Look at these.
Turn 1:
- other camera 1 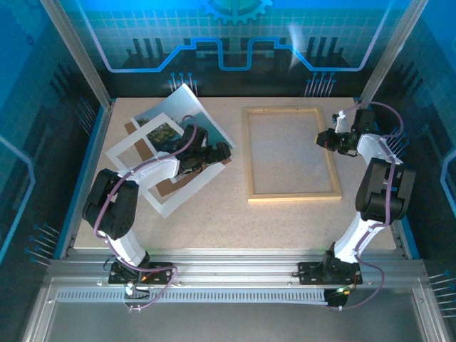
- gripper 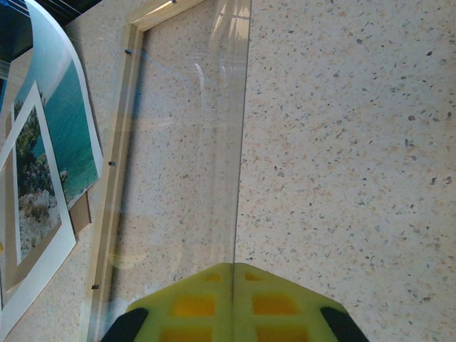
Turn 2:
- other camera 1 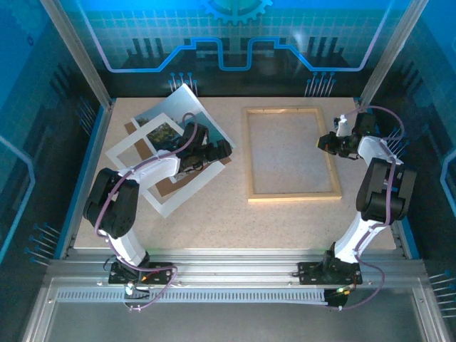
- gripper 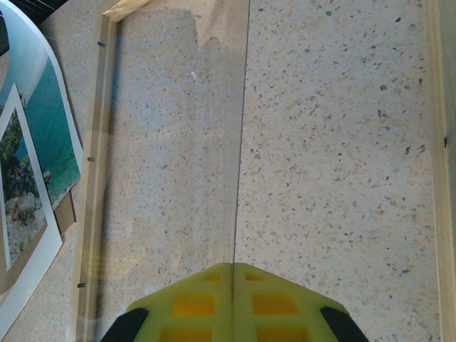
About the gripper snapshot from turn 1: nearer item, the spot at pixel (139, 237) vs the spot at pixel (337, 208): the spot at pixel (337, 208)
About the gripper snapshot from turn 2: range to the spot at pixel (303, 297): 6.7 cm
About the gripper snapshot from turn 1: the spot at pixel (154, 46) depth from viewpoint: 34.0 cm
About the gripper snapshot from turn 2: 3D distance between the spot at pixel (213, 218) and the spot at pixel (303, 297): 16.1 cm
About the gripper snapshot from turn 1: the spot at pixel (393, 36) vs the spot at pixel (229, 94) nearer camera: the spot at pixel (393, 36)
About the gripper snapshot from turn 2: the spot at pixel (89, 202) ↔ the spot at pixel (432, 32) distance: 32.1 cm
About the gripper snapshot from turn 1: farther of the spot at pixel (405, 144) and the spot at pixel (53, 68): the spot at pixel (53, 68)
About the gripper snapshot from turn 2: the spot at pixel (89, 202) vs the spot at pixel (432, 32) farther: the spot at pixel (89, 202)
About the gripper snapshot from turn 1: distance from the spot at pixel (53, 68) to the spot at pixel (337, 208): 56.7 cm
